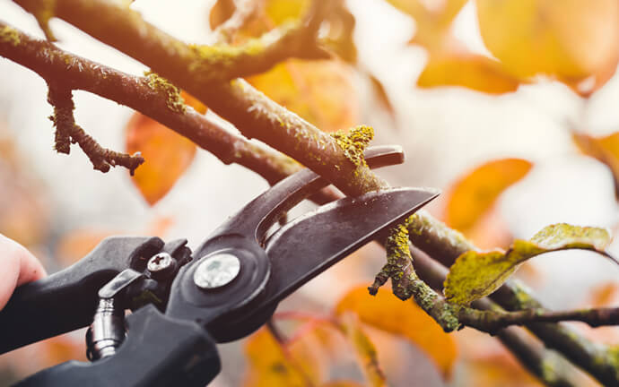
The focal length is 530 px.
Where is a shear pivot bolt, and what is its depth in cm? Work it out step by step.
Location: (216, 271)
Opposite edges: (194, 281), (239, 261)
Span in pixels = √((239 − 194)² + (281 − 261)²) = 49 px
Real span ≈ 1.6 cm
Distance = focal length × real span / span in pixels = 530 × 1.6 / 49 = 17.3 cm
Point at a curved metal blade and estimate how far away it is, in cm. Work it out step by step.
Location: (293, 195)
Opposite edges: (196, 249), (401, 147)
Span in pixels = √((401 − 196)² + (249 − 147)²) = 229 px
Real span ≈ 7.6 cm
Distance = focal length × real span / span in pixels = 530 × 7.6 / 229 = 17.6 cm
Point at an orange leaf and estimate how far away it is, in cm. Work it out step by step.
Location: (402, 322)
Opposite edges: (348, 292), (455, 354)
Span in pixels = √((455 − 348)² + (354 − 292)²) = 124 px
Real span ≈ 5.7 cm
Distance = focal length × real span / span in pixels = 530 × 5.7 / 124 = 24.4 cm
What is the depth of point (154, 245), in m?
0.191
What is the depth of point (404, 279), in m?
0.152
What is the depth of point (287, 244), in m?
0.169
